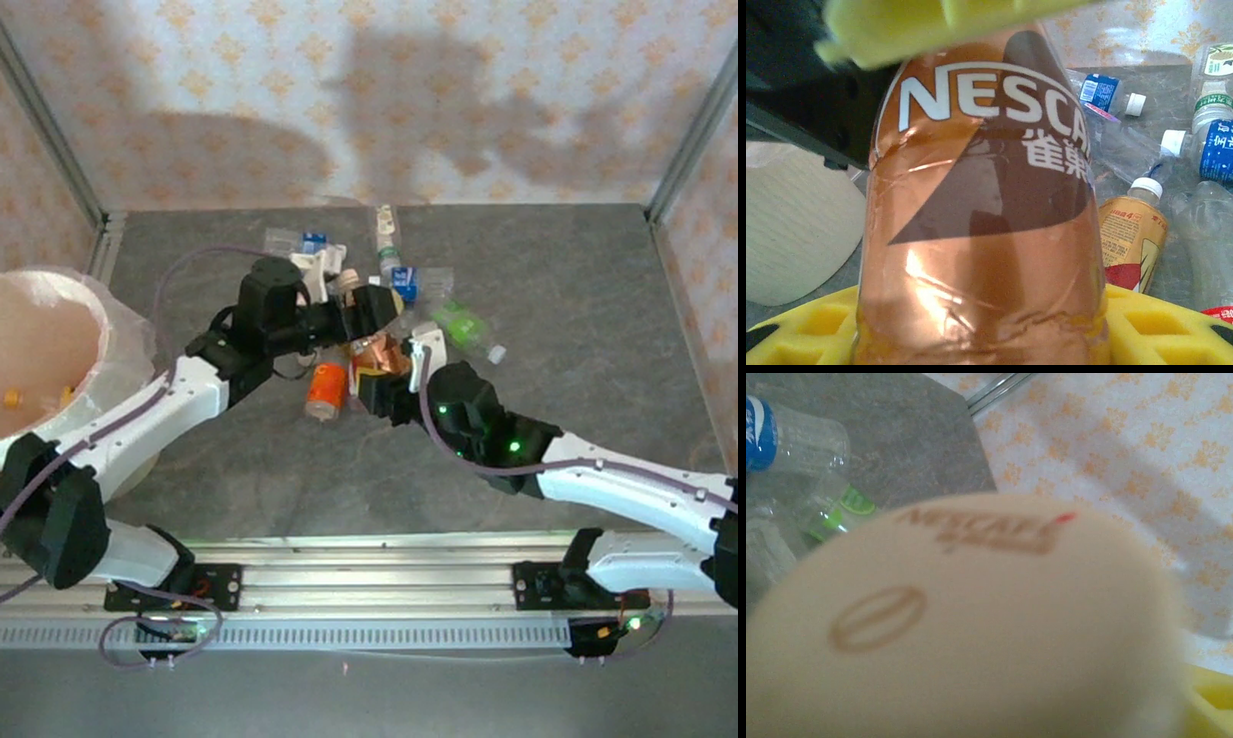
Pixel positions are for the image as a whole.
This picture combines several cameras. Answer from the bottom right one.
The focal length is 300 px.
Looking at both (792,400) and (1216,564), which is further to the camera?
(1216,564)

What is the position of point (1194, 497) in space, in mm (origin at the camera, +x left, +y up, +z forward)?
(-389, 110, 553)

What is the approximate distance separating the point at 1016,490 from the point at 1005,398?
22.2 centimetres

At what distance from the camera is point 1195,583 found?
56.7 centimetres

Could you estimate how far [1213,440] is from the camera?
52.9 centimetres

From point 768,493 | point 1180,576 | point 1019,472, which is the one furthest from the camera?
point 1019,472

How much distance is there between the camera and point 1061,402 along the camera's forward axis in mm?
658

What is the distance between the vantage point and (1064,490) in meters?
0.678

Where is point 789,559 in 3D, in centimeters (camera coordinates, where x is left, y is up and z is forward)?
(19.4, -0.3, 29.3)

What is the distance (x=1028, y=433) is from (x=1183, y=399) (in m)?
0.307

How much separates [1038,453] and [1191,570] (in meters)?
0.402

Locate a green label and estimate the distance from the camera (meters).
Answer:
(838,513), 0.289 meters

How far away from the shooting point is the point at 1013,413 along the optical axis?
0.720m

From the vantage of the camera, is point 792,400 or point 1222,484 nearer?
point 792,400

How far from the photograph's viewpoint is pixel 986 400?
73.0 cm

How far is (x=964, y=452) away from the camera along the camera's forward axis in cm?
64.4

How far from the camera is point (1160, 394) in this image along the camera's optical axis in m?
0.563

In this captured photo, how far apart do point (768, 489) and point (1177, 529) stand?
0.649 meters
